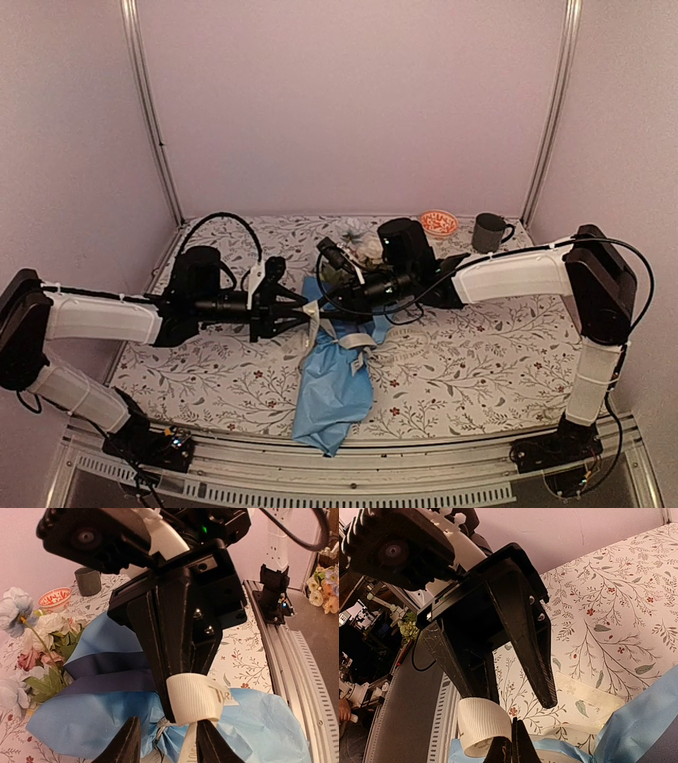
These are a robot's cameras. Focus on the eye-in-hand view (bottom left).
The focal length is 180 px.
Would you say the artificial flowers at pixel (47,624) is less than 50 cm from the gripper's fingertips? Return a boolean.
true
